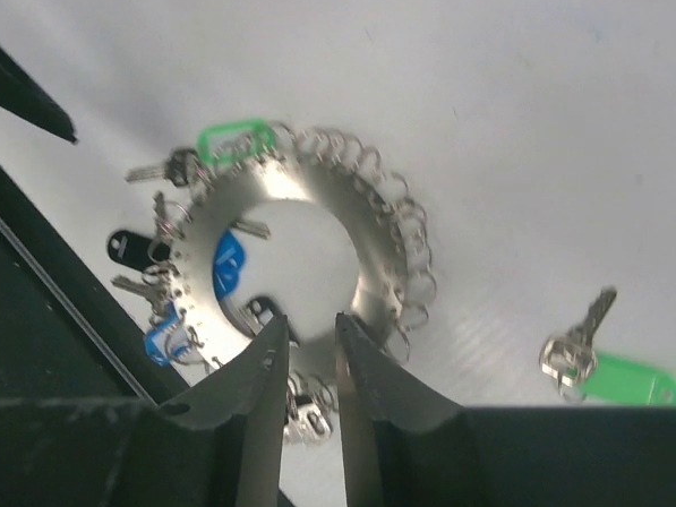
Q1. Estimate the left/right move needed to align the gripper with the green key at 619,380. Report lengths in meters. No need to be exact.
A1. right: 0.15 m

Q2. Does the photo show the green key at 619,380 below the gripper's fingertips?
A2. yes

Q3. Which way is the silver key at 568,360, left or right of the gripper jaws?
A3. right

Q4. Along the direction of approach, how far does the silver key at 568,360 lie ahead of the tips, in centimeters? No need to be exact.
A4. about 3 cm

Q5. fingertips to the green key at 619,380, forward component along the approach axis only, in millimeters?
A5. about 14 mm

